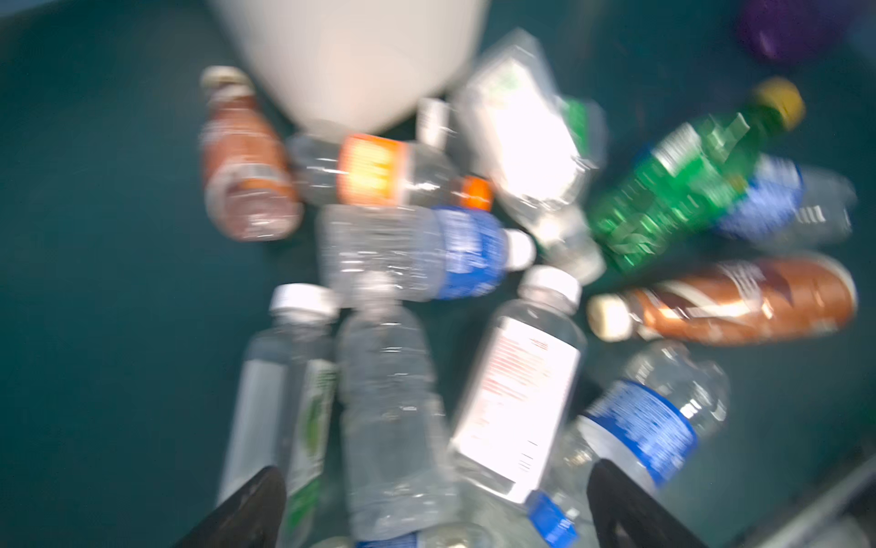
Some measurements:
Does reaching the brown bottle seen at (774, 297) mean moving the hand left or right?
right
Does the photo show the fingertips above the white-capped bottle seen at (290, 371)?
no
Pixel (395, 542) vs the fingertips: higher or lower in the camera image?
lower
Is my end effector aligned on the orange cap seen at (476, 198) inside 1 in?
no
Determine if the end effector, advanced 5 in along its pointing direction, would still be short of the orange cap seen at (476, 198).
yes
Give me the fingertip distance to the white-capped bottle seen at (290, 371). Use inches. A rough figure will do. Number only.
5
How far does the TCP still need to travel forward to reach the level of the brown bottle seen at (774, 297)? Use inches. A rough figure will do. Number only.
5
